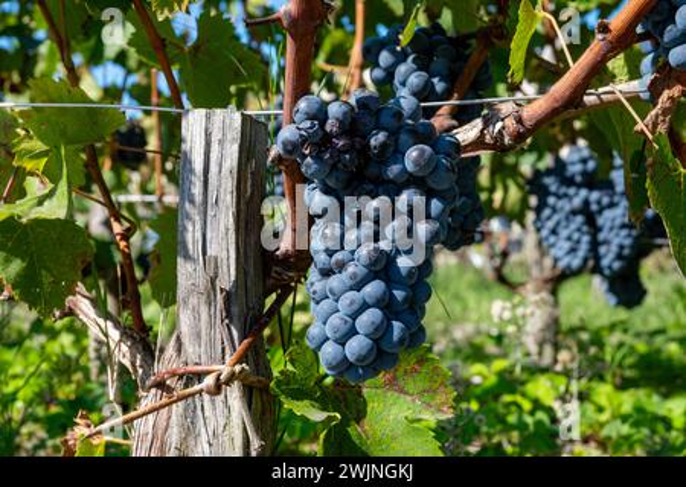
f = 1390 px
The true width of the weathered wood post seen at (215,291) is 2 inches.
The ripe grape bunch seen at (362,233) measures 4 inches across.
The ripe grape bunch seen at (362,233) and the vine branch seen at (212,370) are 5 inches apart.
The span of the ripe grape bunch seen at (362,233) along its longest direction is 6 inches.
The distance from the camera to the ripe grape bunch seen at (362,233) comes out to 31 inches.
